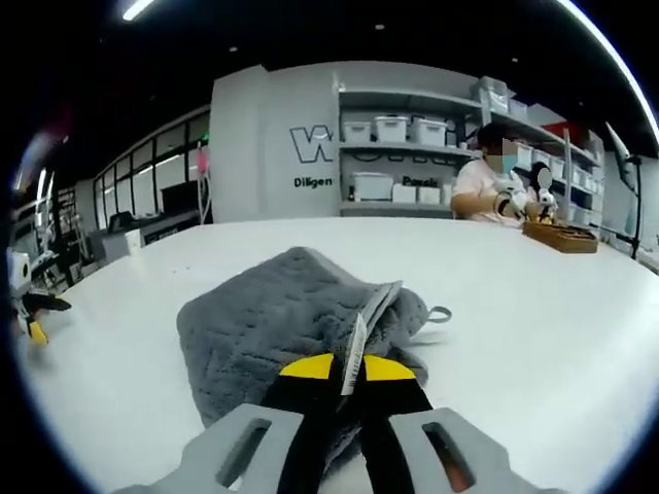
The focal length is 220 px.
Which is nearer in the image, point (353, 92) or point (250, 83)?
point (353, 92)

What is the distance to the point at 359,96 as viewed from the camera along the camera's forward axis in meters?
1.703

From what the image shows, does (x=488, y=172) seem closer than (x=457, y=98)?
Yes

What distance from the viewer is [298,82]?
80.08 inches

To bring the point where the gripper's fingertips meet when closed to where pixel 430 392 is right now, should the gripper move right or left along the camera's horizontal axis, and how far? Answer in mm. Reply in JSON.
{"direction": "right", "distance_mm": 61}

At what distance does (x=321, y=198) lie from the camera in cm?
253.4

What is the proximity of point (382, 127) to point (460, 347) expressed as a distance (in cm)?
196.7

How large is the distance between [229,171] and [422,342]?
9.126 feet

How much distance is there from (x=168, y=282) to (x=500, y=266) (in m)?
0.705

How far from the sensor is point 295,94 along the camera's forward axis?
6.858 feet

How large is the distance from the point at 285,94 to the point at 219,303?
2.863m

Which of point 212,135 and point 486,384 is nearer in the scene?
point 486,384

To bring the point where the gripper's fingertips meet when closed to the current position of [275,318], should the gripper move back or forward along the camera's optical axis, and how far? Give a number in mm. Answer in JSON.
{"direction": "forward", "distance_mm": 36}

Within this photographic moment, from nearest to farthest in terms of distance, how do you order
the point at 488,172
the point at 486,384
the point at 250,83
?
1. the point at 486,384
2. the point at 488,172
3. the point at 250,83

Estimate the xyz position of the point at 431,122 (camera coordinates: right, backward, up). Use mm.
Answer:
(834, -1621, 1239)

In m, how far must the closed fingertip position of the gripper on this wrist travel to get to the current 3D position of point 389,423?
0.074

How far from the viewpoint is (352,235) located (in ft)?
2.096

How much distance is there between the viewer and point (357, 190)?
6.912 feet

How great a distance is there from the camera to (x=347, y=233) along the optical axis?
26.06 inches

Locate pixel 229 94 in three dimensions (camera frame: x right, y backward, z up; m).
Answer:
(-1.444, -1.916, 2.073)

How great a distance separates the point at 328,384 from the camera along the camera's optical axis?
77mm

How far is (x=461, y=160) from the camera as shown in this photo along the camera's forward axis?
2214 millimetres

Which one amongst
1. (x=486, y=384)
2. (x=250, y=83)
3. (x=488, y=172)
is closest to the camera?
(x=486, y=384)

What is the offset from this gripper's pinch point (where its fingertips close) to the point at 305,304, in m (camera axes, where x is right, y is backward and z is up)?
(-0.042, -0.048, 0.015)

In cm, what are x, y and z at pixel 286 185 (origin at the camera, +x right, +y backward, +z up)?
(-67.1, -248.8, 85.5)

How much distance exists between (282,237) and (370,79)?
2540 millimetres

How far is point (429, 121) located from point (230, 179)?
7.590 ft
